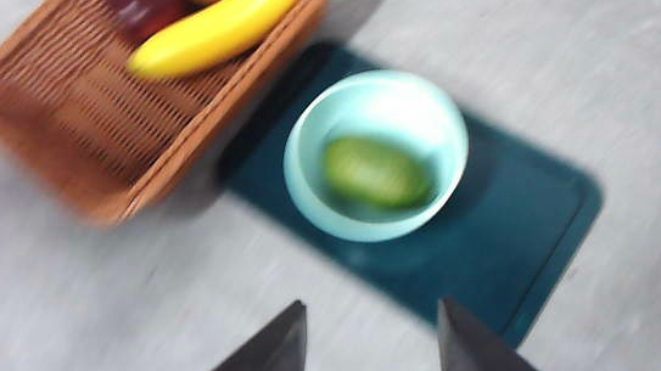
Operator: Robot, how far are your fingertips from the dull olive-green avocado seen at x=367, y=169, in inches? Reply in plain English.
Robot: The gap between the jaw tips and the dull olive-green avocado seen at x=367, y=169 is about 9.8 in.
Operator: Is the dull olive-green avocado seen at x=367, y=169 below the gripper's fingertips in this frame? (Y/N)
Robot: N.
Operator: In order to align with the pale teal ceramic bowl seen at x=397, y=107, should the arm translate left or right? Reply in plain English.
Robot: Horizontally, the pale teal ceramic bowl seen at x=397, y=107 is offset from the gripper to the right.
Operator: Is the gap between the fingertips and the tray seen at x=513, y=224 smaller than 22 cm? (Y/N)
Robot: N
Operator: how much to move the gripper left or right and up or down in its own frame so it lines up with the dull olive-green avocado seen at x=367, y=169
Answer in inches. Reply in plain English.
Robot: To line the gripper up with the dull olive-green avocado seen at x=367, y=169 in its own frame, it should move 0.1 in to the left and 2.0 in down.
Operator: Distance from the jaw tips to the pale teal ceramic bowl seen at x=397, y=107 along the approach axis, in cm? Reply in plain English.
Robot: Looking down the gripper's axis, the fingertips are behind the pale teal ceramic bowl seen at x=397, y=107 by 29.5 cm.
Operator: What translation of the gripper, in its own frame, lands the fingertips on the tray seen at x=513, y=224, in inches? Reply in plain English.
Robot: The hand-frame displacement from the fingertips to the tray seen at x=513, y=224 is 4.1 in to the right, 3.9 in down and 10.1 in forward.
